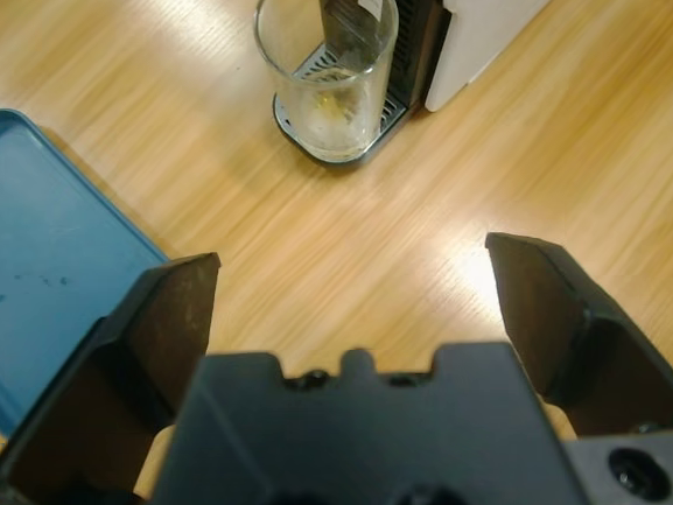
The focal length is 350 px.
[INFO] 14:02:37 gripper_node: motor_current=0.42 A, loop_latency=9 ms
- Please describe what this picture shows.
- The picture shows a wooden surface seen from above a dark gripper, with a clear glass standing on the slotted base of a black and white appliance and part of a blue tray at the left.
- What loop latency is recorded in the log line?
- The recorded loop latency is 9 ms.
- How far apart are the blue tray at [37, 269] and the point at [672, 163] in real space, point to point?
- 50.9 centimeters
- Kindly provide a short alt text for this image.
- Gripper above a wooden table with glass and tray
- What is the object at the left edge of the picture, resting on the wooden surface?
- A blue tray
